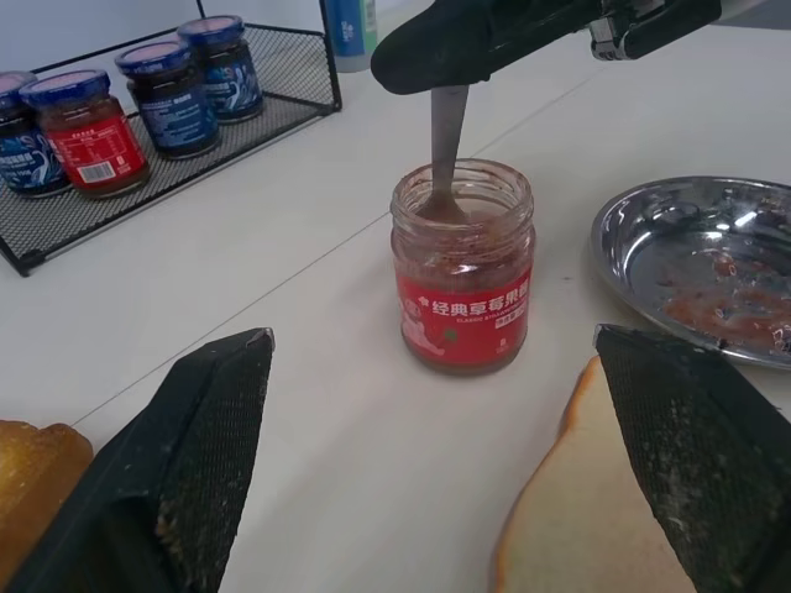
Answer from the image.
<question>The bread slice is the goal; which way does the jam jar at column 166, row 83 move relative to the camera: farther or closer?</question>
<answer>closer</answer>
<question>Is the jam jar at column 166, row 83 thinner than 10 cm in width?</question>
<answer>yep</answer>
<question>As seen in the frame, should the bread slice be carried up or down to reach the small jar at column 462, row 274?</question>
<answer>up</answer>
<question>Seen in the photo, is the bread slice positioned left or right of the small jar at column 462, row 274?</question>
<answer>right</answer>
